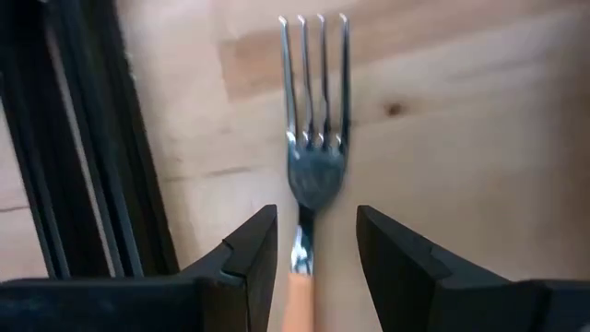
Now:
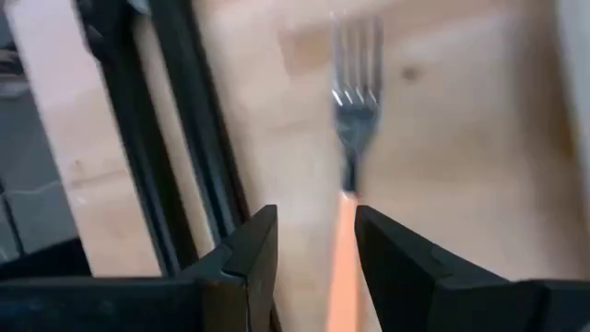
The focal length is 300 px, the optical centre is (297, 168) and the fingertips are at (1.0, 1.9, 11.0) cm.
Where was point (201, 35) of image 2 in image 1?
[124, 38]
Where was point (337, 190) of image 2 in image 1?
[287, 268]
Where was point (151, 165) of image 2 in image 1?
[51, 197]
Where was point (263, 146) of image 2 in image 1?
[196, 191]
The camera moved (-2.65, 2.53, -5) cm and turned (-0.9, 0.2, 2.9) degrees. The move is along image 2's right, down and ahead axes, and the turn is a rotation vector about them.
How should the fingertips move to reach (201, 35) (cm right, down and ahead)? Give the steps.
Same point in image 1: (124, 38)
Lens distortion: small
Without the rotation = (124, 38) rotated by (0.9, -0.2, -2.9) degrees = (115, 41)
Shift in x = 115 - 201 = -86 px
Pixels from centre = 115 - 297 = -182 px
Depth = (focal length * move right - pixels from centre * move ahead) / shift = (300 * (-2.65) - (-182) * (-5)) / (-86) = (-795 - 910) / (-86) = -1705 / (-86) = 19.8 cm
Right of the camera = (x - centre x) * depth / focal length = (201 - 297) * 19.8 / 300 = -6.3 cm
Down from the camera = (y - centre y) * depth / focal length = (35 - 168) * 19.8 / 300 = -8.8 cm
Offset = (right, down, depth) - fingertips = (-6.3, -8.8, 19.8) - (1.0, 1.9, 11.0) = (-7.3, -10.7, 8.8) cm
Between the fingers? no
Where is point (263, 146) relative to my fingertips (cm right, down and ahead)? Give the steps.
Same point in image 1: (196, 191)
Lens distortion: small
Without the rotation = (196, 191) rotated by (0.9, -0.2, -2.9) degrees = (196, 191)
Shift in x = 196 - 263 = -67 px
Pixels from centre = 196 - 297 = -101 px
Depth = (focal length * move right - pixels from centre * move ahead) / shift = (300 * (-2.65) - (-101) * (-5)) / (-67) = (-795 - 505) / (-67) = -1300 / (-67) = 19.4 cm
Right of the camera = (x - centre x) * depth / focal length = (263 - 297) * 19.4 / 300 = -2.2 cm
Down from the camera = (y - centre y) * depth / focal length = (146 - 168) * 19.4 / 300 = -1.4 cm
Offset = (right, down, depth) - fingertips = (-2.2, -1.4, 19.4) - (1.0, 1.9, 11.0) = (-3.2, -3.3, 8.4) cm
Between the fingers? no
